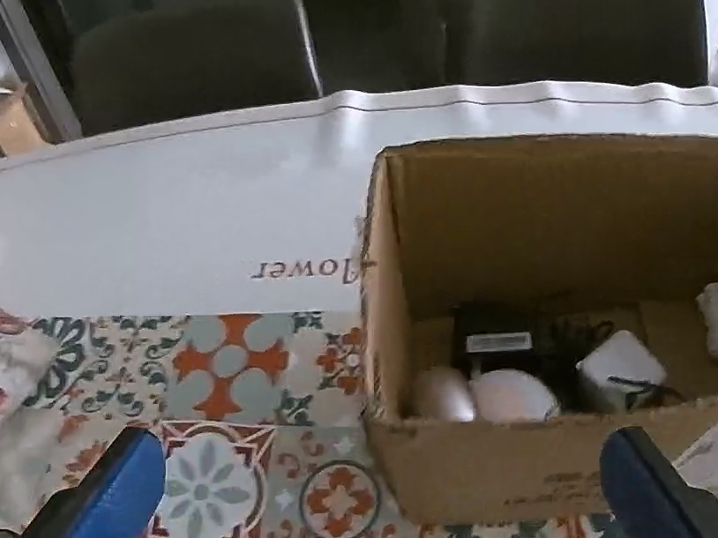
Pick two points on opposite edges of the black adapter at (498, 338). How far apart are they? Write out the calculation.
Actual size ~ 5.2 cm
Endpoints: (452, 339), (539, 338)
Size in the image = sqrt((539 - 452)**2 + (339 - 338)**2) = 87 px
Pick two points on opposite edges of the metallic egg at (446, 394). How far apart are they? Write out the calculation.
Actual size ~ 2.6 cm
Endpoints: (415, 394), (470, 394)
Size in the image = 470 - 415 = 55 px
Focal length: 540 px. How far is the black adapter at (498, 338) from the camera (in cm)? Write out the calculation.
Depth = focal length * actual size / size in the image = 540 * 5.2 / 87 = 32.3 cm
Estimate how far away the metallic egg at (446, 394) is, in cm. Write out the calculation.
Depth = focal length * actual size / size in the image = 540 * 2.6 / 55 = 25.5 cm
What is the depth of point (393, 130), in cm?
53.3
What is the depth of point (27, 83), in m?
1.451
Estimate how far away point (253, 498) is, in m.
0.314
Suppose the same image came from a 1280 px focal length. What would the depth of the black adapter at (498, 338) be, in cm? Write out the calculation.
Depth = focal length * actual size / size in the image = 1280 * 5.2 / 87 = 76.5 cm
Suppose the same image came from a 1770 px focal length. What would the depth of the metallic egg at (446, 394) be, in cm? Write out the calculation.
Depth = focal length * actual size / size in the image = 1770 * 2.6 / 55 = 83.7 cm
